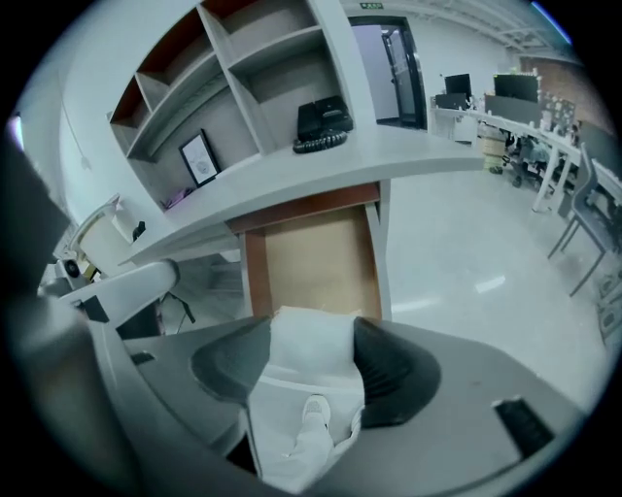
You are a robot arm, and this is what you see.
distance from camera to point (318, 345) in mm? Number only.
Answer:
89
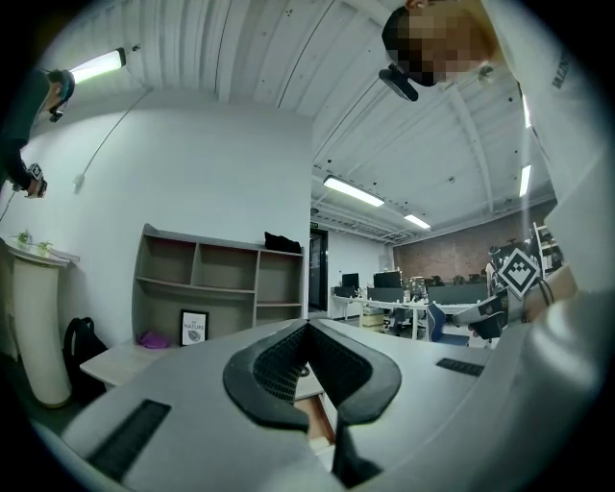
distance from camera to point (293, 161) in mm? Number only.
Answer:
1124
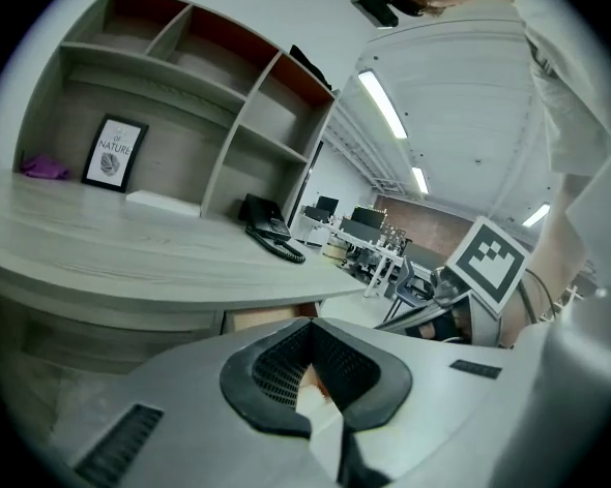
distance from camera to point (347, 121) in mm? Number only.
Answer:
2372
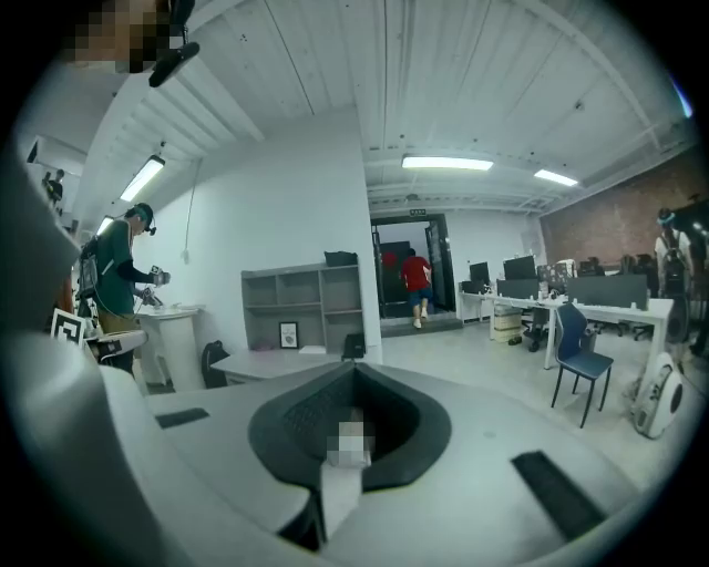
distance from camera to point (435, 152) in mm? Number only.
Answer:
1848
